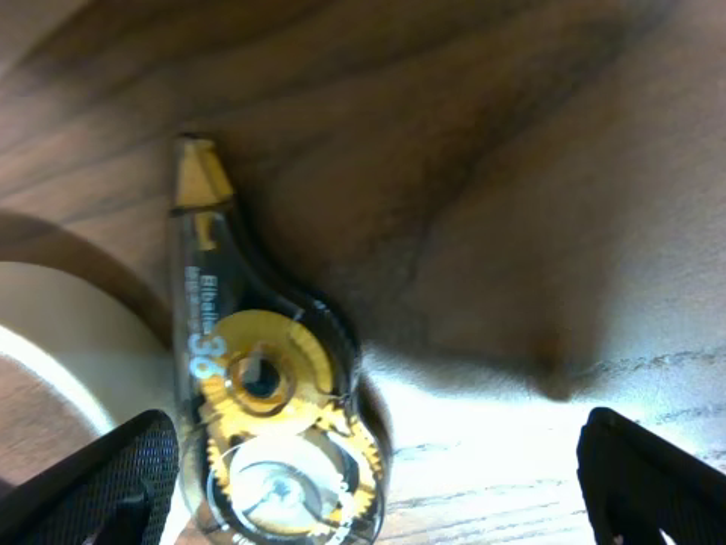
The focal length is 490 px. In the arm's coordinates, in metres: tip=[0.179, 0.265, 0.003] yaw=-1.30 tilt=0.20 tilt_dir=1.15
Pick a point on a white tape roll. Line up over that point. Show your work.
White tape roll: at (17, 308)
Where the gripper would land: (386, 396)
Offset right in the image ≈ -0.075 m
Offset up in the image ≈ 0.024 m
Image right, in the arm's axes = (cos(yaw), sin(yaw)) = (cos(-1.30), sin(-1.30)) = (0.267, -0.964)
Image up, in the arm's axes = (-sin(yaw), cos(yaw)) = (0.964, 0.267)
Move = offset right · image right + offset up · image up = -0.075 · (0.267, -0.964) + 0.024 · (0.964, 0.267) = (0.003, 0.079) m
Target = tip + move = (0.179, 0.265) + (0.003, 0.079) = (0.182, 0.344) m
Length of the move = √(0.003² + 0.079²) = 0.079 m
Lined up before moving (within 0.02 m)? 0.079 ≥ 0.02, so no
